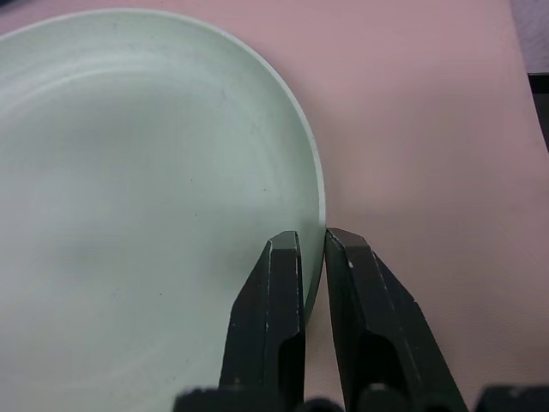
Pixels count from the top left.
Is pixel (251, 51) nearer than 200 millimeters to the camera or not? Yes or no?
yes
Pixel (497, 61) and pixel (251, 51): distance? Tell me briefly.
109 millimeters or so.
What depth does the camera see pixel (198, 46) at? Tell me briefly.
Depth: 146 millimeters.
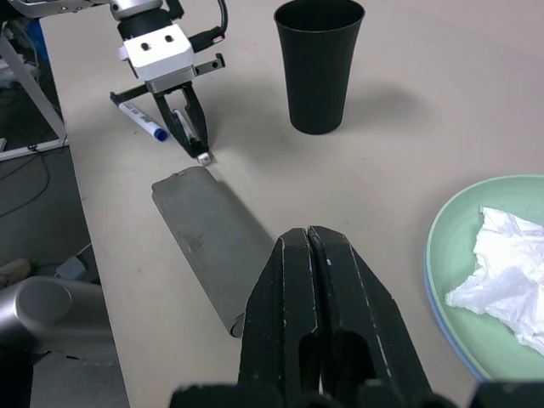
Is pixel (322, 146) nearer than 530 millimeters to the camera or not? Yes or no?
yes
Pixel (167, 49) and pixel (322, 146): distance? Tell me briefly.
178 millimeters or so.
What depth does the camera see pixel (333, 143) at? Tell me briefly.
Depth: 359 millimeters.
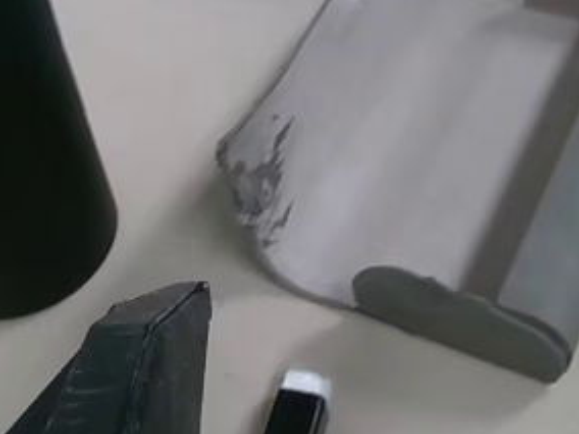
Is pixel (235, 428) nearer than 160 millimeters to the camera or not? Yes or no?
no
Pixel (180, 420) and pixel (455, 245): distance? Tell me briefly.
162 millimeters or so.
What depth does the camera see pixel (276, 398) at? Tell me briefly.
Depth: 200 millimeters.
